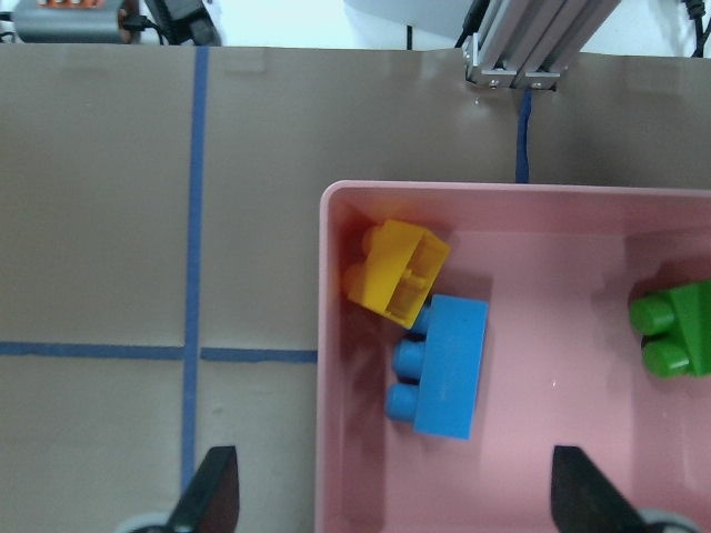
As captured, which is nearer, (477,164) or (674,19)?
(477,164)

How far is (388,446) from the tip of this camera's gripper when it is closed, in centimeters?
22.6

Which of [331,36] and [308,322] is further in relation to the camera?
[331,36]

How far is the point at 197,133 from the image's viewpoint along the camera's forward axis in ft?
1.297

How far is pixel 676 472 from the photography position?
37.1 centimetres

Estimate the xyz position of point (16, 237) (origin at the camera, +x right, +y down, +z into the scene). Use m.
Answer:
(-0.261, -0.024, 0.391)

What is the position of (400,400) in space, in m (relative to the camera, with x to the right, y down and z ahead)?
(0.028, 0.088, 0.345)

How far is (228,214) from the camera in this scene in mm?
391

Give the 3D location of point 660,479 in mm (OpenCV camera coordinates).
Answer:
(218, 152, 371)

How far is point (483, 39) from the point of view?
0.356 m

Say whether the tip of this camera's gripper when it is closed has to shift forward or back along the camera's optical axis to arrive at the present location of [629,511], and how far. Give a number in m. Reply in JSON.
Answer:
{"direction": "back", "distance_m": 0.049}

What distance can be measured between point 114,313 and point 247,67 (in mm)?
213

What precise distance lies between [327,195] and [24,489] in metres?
0.321

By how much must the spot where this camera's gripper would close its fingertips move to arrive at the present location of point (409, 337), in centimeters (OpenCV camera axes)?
(2.5, -0.7, 21.9)

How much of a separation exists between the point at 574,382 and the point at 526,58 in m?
0.232

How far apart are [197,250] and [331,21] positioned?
25.1 cm

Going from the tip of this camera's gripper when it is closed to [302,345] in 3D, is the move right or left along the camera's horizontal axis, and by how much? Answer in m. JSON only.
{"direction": "left", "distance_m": 0.054}

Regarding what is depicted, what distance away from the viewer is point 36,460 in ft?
1.247

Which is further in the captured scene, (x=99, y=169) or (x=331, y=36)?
(x=331, y=36)

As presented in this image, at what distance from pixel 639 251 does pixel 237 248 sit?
11.78 inches

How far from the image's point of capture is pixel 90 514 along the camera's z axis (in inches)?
14.86

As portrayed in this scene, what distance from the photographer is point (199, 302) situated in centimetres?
38.6

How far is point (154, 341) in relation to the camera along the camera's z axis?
385 millimetres

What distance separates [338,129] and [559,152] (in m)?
0.169

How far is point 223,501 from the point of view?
0.431ft
